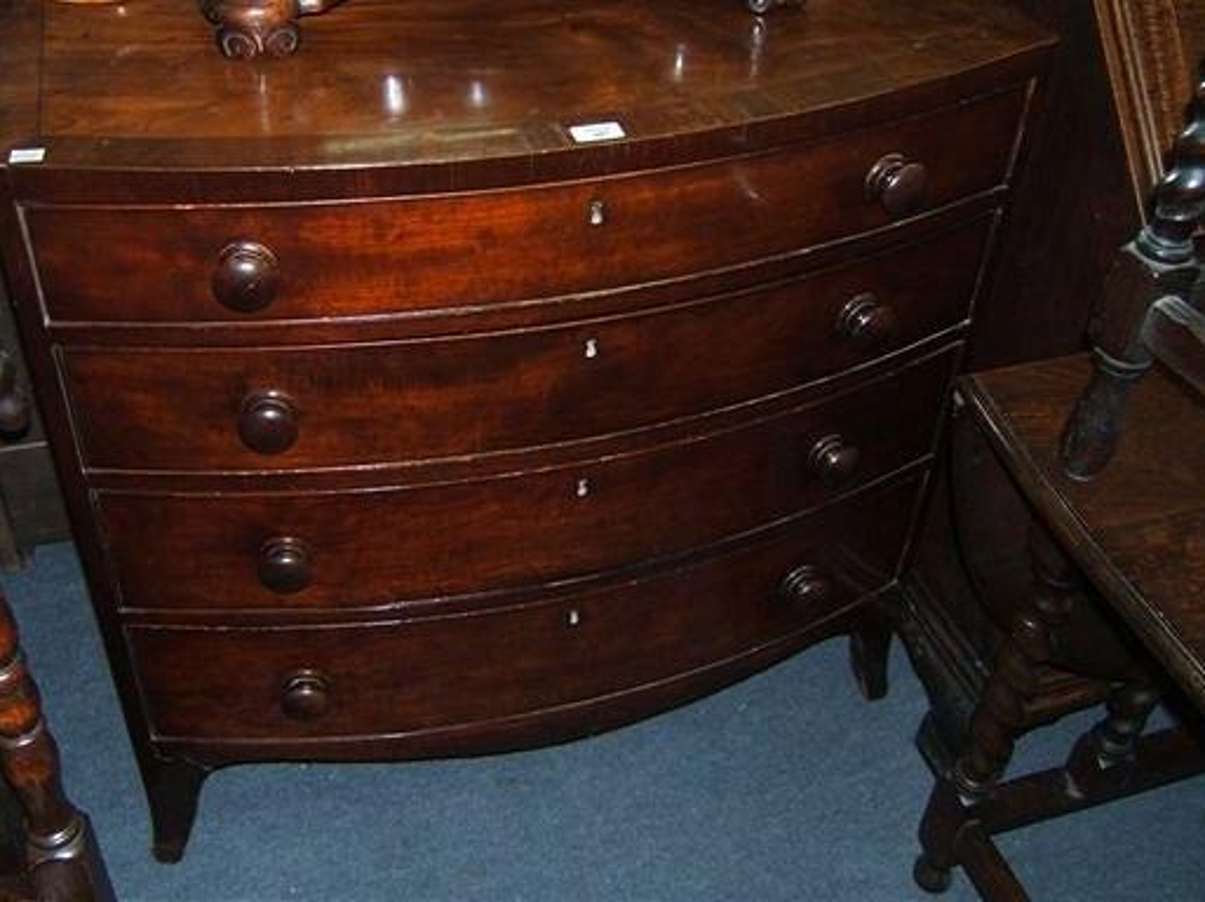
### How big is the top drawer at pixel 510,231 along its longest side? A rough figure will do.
Around 92 centimetres.

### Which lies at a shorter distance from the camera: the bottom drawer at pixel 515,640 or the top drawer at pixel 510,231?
The top drawer.

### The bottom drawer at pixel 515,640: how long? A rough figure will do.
Around 86 centimetres.

